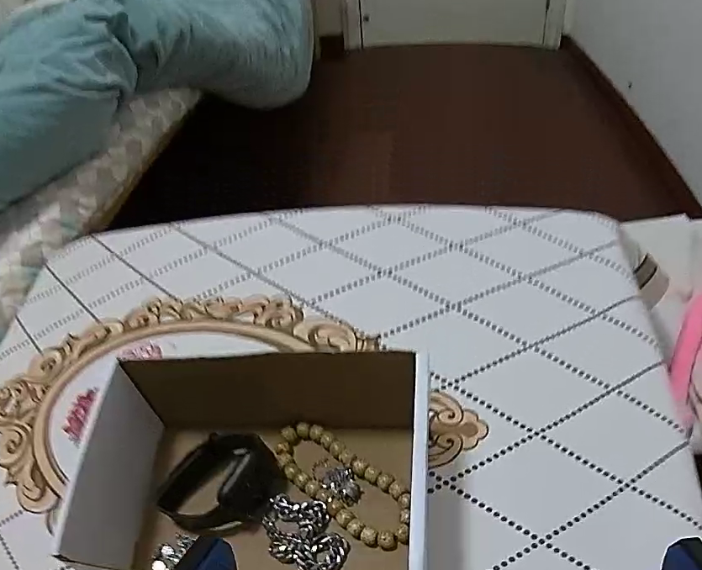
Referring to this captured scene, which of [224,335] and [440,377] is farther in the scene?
[224,335]

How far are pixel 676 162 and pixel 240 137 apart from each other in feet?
4.237

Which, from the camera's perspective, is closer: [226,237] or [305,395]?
[305,395]

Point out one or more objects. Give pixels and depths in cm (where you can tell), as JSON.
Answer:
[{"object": "white patterned table", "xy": [536, 429], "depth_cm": 28.8}, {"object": "black band", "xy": [217, 483]}, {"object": "silver chain", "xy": [305, 538]}, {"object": "teal duvet", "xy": [32, 101]}, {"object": "open cardboard box", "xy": [103, 429], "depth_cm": 25.8}, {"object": "beaded bracelet", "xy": [351, 488]}]

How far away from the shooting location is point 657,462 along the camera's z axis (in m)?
0.256

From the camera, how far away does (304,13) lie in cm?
138.3

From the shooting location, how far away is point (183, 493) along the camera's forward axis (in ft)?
0.929

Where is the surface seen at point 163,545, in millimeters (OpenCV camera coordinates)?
(-117, 144, 263)

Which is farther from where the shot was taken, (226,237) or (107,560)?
(226,237)

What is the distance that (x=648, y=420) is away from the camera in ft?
0.912

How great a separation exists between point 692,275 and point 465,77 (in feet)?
4.515

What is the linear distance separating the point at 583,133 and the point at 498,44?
0.907 meters

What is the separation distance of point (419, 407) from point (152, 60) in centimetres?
76.3

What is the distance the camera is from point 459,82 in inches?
70.49

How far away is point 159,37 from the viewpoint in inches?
28.58

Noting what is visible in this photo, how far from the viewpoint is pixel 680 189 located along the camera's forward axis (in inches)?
44.15

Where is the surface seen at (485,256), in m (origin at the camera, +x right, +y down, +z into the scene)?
(0.106, -0.024, 0.404)

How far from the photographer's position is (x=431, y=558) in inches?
9.49
